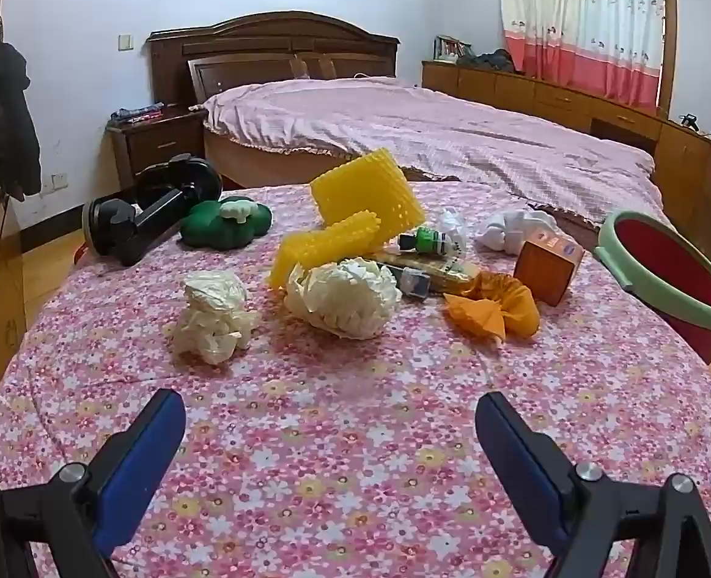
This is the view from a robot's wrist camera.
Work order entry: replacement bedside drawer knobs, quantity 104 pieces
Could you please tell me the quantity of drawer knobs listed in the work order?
The work order lists 104 pieces.
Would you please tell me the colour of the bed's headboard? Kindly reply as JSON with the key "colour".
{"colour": "brown"}
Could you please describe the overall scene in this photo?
The photo shows a bedroom with an assortment of objects gathered on a flower-patterned surface in the foreground, and two gripper fingers at the bottom edge. Behind it there is a bed with a wooden headboard, a nightstand and a row of wooden cabinets beneath a curtained window.
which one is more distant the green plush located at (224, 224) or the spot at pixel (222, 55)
The spot at pixel (222, 55).
